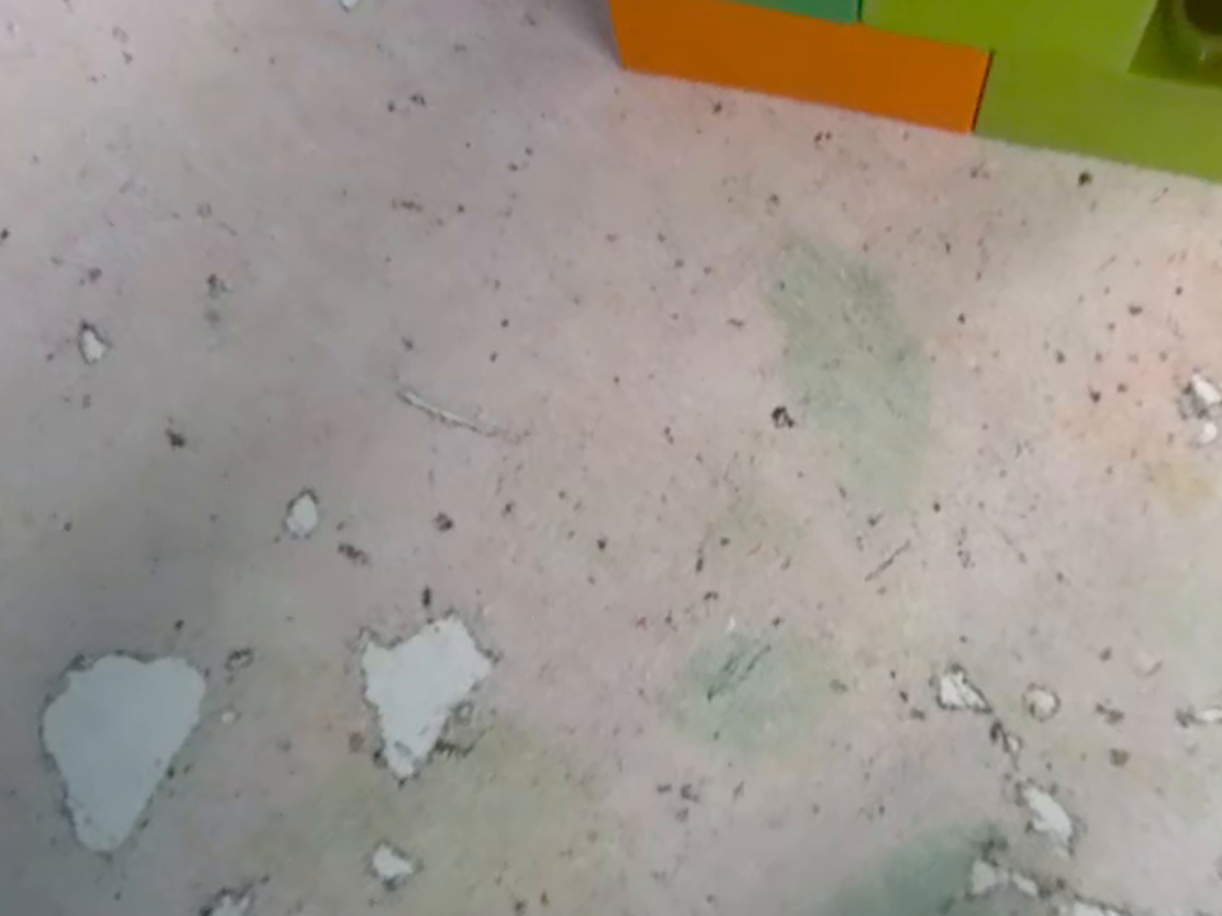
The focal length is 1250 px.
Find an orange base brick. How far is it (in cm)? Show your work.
Location: (683, 36)
Endpoints: (612, 21), (981, 92)
Span in the image = sqrt((981 - 612)^2 + (92 - 21)^2) = 376 px
Physical span: about 4.6 cm
Depth = focal length * physical span / span in the image = 1250 * 4.6 / 376 = 15.3 cm
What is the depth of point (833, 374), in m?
0.154
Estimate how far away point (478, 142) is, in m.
0.163
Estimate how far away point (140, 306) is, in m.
0.158
